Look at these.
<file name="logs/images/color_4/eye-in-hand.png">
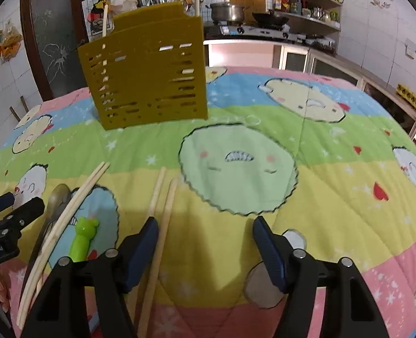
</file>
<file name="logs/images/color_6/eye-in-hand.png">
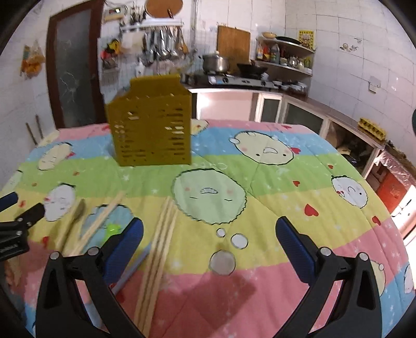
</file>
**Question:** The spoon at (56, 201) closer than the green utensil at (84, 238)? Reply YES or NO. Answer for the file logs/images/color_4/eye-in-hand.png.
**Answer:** NO

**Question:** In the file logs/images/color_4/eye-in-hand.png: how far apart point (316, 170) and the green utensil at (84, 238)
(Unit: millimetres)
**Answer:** 217 mm or so.

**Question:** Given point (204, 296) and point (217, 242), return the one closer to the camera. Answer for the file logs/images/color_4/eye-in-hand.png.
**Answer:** Point (204, 296), by the look of it.

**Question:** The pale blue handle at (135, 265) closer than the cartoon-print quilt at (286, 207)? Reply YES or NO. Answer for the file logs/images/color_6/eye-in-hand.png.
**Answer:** YES

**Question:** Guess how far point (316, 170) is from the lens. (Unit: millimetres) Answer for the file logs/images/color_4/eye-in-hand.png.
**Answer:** It's about 150 mm away.

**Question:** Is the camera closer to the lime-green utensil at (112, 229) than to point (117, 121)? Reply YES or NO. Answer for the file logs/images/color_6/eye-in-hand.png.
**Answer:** YES

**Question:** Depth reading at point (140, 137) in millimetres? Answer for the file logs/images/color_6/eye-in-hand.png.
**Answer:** It's about 262 mm away.

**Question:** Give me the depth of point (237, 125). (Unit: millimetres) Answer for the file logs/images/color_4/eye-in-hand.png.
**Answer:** The depth is 200 mm.

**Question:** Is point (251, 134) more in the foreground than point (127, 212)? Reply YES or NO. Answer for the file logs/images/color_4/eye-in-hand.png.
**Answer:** NO

